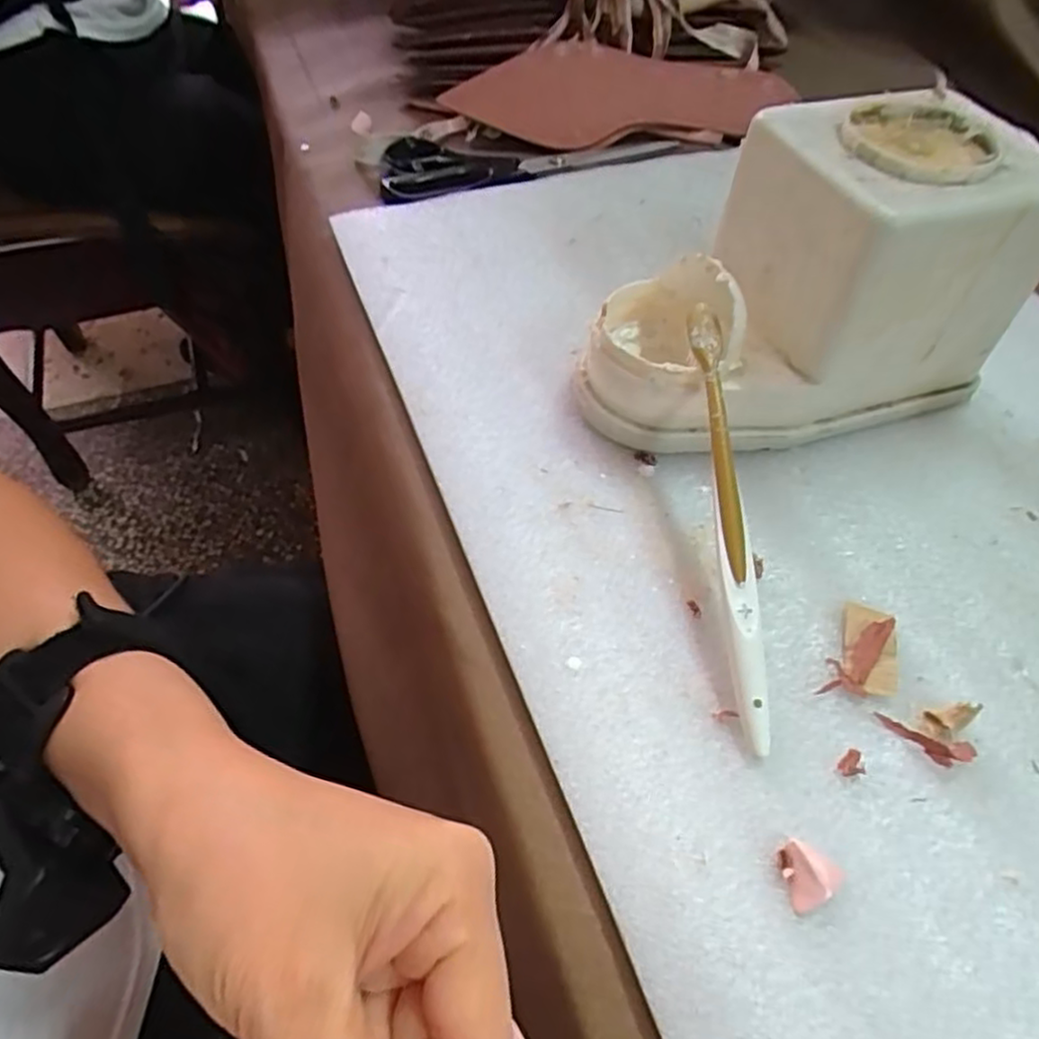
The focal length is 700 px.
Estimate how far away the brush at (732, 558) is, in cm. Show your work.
Edge pixels: (703, 304), (760, 758)
Real size across the view ~ 18.2 cm
Size in the image = sqrt((760 - 703)**2 + (758 - 304)**2) = 458 px
Depth = focal length * real size / size in the image = 700 * 18.2 / 458 = 27.8 cm
